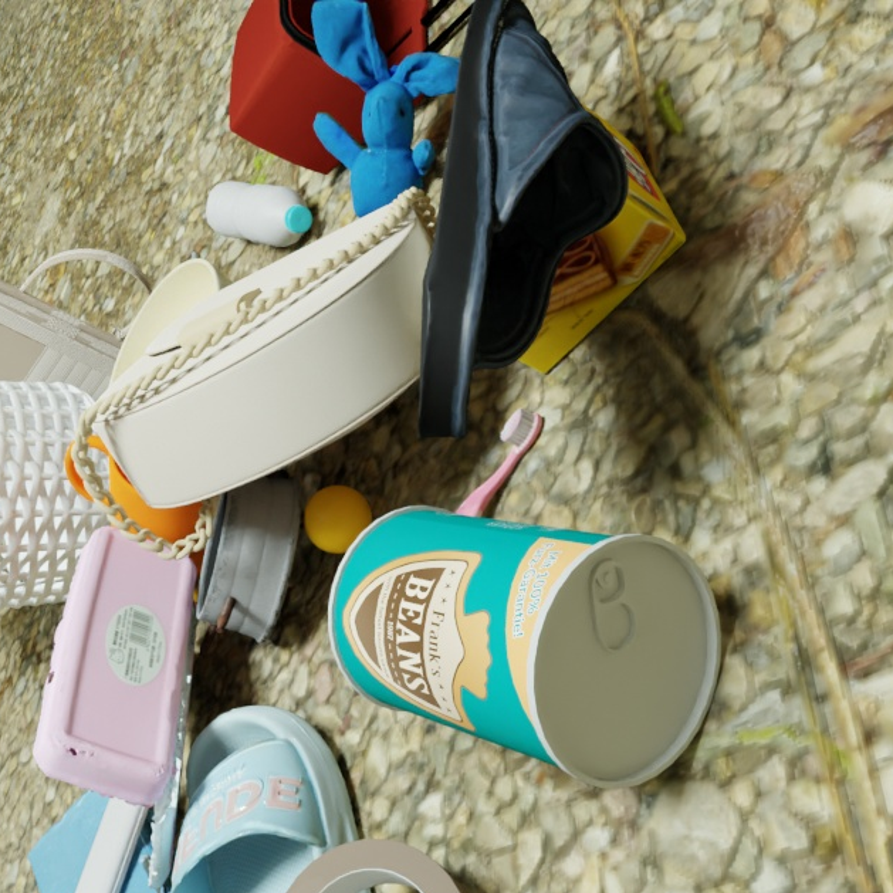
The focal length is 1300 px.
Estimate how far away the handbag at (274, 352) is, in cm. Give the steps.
Endpoints: (82, 483), (436, 211)
Real span ~ 25.4 cm
Span in the image = sqrt((436 - 82)**2 + (483 - 211)**2) = 446 px
Distance from the camera = focal length * real span / span in the image = 1300 * 25.4 / 446 = 74.0 cm
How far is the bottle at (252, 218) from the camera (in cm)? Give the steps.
Endpoints: (205, 206), (312, 221)
Real span ~ 8.3 cm
Span in the image = sqrt((312 - 205)**2 + (221 - 206)**2) = 108 px
Distance from the camera = focal length * real span / span in the image = 1300 * 8.3 / 108 = 99.9 cm
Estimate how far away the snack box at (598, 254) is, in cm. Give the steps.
Endpoints: (624, 134), (542, 372)
Real span ~ 12.9 cm
Span in the image = sqrt((624 - 542)**2 + (372 - 134)**2) = 252 px
Distance from the camera = focal length * real span / span in the image = 1300 * 12.9 / 252 = 66.5 cm
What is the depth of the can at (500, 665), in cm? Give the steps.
Endpoints: (337, 567), (714, 692)
Real span ~ 17.2 cm
Span in the image = sqrt((714 - 337)**2 + (692 - 567)**2) = 397 px
Distance from the camera = focal length * real span / span in the image = 1300 * 17.2 / 397 = 56.3 cm
